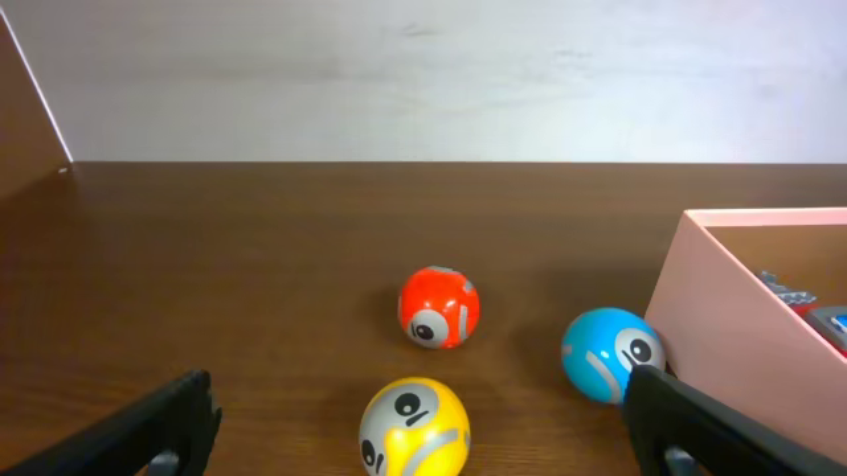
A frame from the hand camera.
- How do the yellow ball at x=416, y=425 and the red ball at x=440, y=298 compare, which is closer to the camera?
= yellow ball
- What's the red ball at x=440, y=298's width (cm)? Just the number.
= 5.4
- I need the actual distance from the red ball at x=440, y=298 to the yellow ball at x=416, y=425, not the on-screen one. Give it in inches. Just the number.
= 4.0
